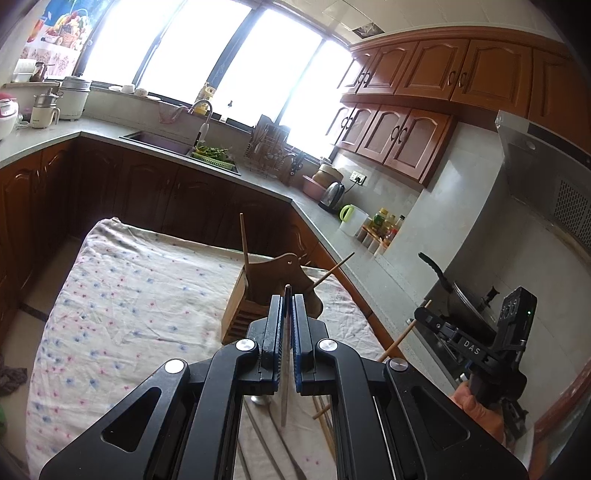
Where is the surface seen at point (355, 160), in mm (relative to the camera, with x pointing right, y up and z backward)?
(534, 695, -1893)

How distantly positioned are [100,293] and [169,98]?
1802 millimetres

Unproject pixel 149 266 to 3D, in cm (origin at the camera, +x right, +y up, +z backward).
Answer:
(-32.0, -5.8, -42.9)

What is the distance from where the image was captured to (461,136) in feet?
2.700

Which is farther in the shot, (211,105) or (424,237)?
(211,105)

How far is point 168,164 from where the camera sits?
1.078 m

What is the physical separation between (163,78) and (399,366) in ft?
7.133

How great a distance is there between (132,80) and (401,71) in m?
2.022

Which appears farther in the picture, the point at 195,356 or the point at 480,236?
the point at 480,236

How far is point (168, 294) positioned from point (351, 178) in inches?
69.39

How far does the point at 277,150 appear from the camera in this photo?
161.2 centimetres

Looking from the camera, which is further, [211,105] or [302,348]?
[211,105]

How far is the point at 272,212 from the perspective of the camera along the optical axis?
1440mm

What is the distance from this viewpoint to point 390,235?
4.122ft

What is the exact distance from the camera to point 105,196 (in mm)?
1008

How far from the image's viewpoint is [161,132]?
1.374m

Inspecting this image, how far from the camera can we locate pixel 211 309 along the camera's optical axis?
0.430 metres

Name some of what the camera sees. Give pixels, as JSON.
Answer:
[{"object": "thin metal utensil", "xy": [283, 389]}]
